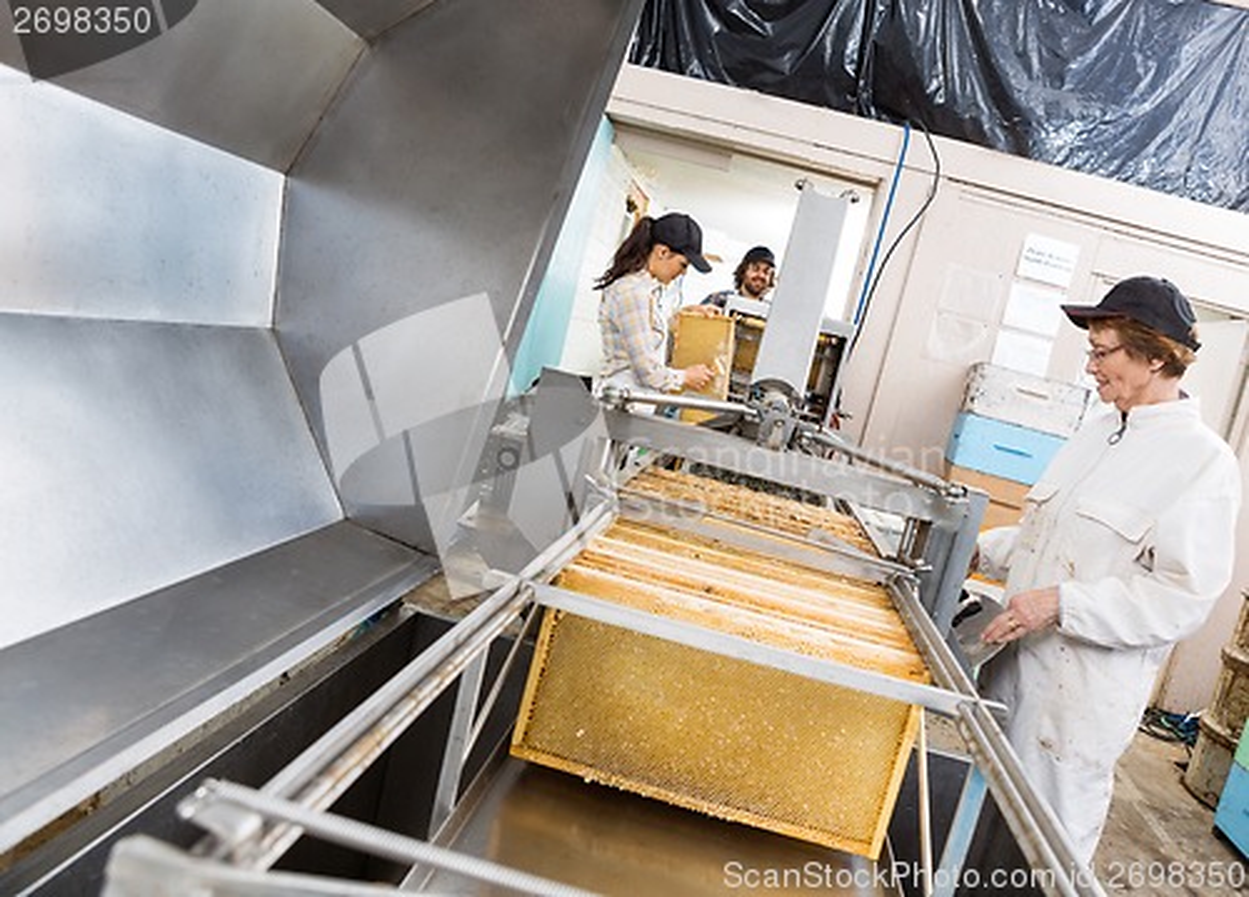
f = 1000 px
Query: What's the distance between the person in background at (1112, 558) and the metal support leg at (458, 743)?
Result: About 4.4 ft, straight-line.
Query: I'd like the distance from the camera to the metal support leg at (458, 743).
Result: Roughly 4.9 ft from the viewpoint.
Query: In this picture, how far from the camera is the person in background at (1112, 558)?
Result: 6.6 ft.
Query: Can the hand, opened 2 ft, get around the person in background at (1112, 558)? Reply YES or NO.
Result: YES.
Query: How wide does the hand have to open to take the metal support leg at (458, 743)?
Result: It's about 0.1 ft across.
